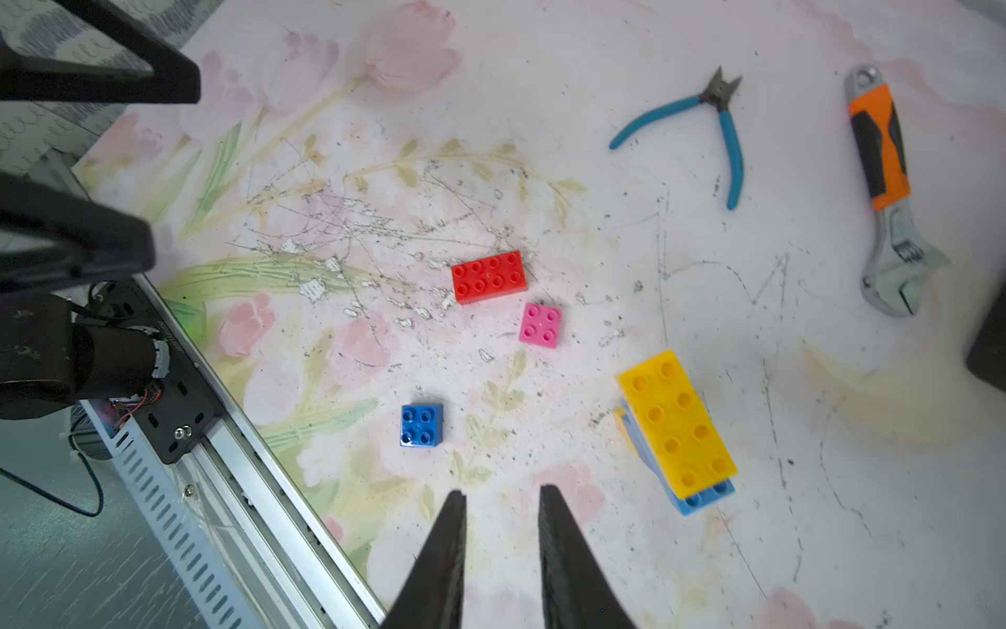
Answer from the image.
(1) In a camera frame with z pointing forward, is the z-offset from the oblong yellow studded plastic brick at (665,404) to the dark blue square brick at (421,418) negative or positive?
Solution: Positive.
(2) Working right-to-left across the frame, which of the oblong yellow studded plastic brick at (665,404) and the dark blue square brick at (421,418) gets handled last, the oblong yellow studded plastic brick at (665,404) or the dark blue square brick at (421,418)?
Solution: The dark blue square brick.
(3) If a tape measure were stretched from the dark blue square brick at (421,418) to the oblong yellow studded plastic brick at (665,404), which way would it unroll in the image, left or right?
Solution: Right.
